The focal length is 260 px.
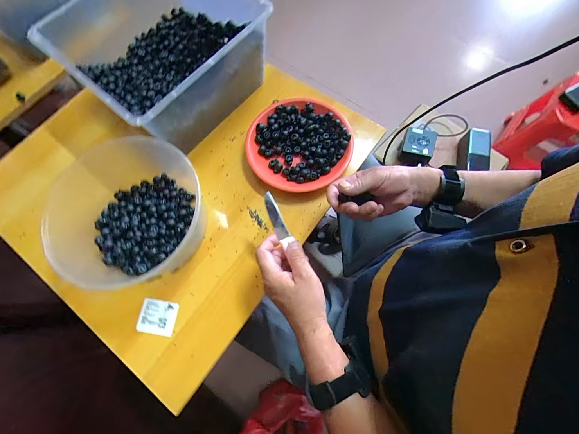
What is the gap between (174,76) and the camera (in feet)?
1.677

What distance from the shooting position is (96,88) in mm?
379

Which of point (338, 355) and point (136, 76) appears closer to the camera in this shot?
point (338, 355)

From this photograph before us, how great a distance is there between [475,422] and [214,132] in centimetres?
53.3

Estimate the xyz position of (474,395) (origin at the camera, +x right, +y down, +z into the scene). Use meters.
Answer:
(0.116, 0.112, 0.161)

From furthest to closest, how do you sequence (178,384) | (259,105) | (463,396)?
(259,105)
(178,384)
(463,396)

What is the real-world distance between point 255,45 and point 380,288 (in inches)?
17.05

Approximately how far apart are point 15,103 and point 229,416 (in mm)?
904

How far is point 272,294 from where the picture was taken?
0.336m

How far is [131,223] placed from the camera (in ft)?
1.432

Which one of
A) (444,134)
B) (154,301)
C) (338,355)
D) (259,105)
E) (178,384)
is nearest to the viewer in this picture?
(338,355)

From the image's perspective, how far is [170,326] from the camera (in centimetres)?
41.1

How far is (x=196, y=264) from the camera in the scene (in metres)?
0.443

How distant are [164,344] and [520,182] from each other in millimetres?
588

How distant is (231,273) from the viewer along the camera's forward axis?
1.429 ft

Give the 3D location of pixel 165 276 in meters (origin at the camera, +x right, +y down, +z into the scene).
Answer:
(-0.211, 0.101, 0.438)

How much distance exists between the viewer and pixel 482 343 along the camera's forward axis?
174 millimetres

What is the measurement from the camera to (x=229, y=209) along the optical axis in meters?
0.468

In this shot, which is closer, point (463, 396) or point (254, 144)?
point (463, 396)

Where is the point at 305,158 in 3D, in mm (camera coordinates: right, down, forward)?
(29, -107, 476)

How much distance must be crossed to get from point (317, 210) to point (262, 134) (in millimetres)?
174

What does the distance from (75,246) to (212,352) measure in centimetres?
28.0

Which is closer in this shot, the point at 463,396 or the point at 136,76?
the point at 463,396
